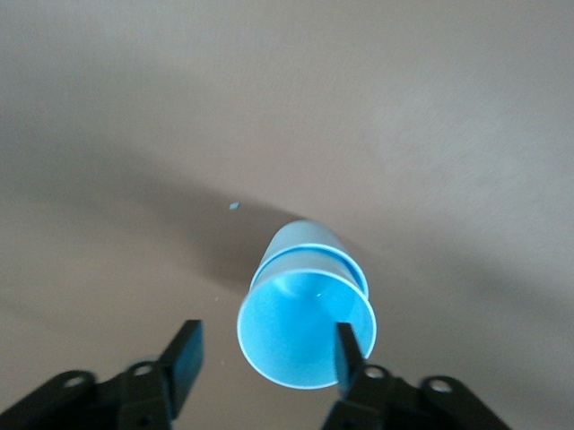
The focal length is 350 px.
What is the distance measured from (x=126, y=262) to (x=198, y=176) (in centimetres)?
10.3

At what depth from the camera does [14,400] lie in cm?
34.7

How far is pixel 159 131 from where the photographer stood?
27.1 centimetres

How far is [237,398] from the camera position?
1.135 feet

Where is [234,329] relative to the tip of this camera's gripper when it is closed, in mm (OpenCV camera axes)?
(-41, 41, 159)

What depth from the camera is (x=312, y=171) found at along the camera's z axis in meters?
0.280

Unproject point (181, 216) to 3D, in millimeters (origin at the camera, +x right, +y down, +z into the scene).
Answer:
(-91, -2, 291)

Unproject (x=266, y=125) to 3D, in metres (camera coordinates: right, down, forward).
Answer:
(-0.018, -0.072, 0.270)

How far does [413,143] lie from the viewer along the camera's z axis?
274 mm

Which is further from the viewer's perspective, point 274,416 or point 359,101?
point 274,416

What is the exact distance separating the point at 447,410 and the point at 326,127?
0.216m

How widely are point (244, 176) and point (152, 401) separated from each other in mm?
208

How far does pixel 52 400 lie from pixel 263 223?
0.207 m

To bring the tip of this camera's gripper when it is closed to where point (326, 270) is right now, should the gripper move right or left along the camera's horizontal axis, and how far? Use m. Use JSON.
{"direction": "right", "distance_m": 0.029}

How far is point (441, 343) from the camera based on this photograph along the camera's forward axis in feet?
1.074

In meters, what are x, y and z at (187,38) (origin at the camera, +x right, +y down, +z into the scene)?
(-0.075, -0.132, 0.252)

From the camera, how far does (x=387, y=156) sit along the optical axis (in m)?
0.277

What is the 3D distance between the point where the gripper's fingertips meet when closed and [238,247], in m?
0.144

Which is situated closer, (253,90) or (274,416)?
(253,90)

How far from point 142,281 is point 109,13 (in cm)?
21.3

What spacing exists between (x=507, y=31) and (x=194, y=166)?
255 mm

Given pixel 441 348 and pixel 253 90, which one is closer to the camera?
pixel 253 90

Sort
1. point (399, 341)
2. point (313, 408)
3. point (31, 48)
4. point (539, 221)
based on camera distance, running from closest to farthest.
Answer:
point (31, 48) → point (539, 221) → point (399, 341) → point (313, 408)

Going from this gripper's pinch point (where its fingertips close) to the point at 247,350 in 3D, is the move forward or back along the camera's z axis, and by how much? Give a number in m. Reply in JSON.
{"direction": "forward", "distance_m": 0.026}

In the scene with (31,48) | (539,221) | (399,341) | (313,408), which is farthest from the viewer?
(313,408)

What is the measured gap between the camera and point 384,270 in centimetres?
30.6

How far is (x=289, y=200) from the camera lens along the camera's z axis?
28.7cm
